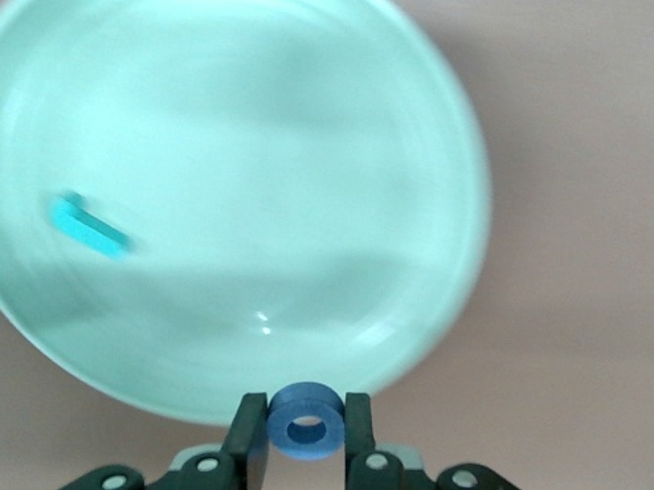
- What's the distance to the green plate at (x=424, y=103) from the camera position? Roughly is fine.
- 183 mm
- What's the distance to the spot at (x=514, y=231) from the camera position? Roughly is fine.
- 227 mm
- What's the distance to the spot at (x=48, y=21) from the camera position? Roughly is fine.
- 170 mm
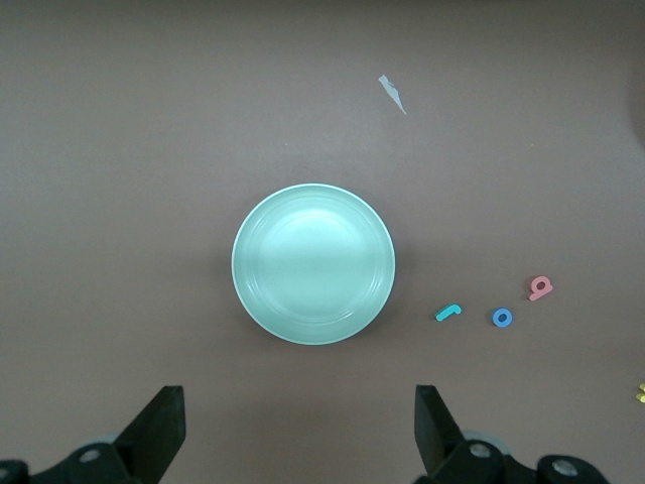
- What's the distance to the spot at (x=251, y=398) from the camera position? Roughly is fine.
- 524 mm
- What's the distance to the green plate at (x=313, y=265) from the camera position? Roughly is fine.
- 496 mm
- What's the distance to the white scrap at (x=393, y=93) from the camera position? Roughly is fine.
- 470 mm
